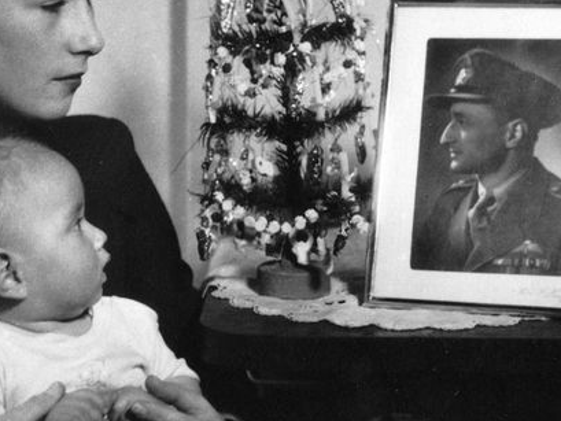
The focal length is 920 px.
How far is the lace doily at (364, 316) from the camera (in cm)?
112.2
